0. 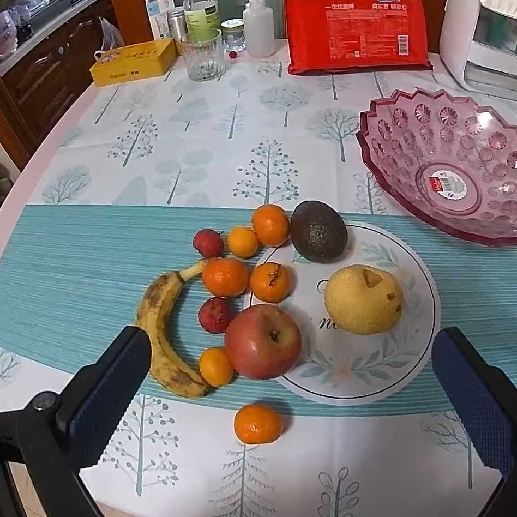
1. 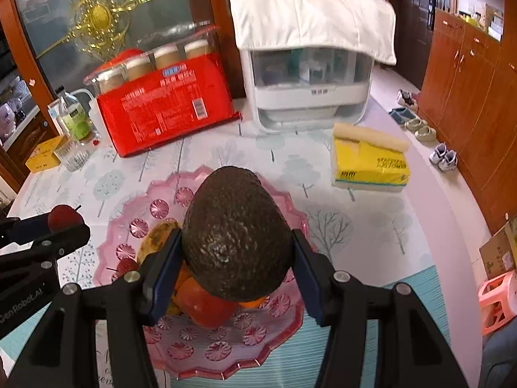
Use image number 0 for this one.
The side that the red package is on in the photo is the right.
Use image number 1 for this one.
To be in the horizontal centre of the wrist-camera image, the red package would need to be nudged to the right.
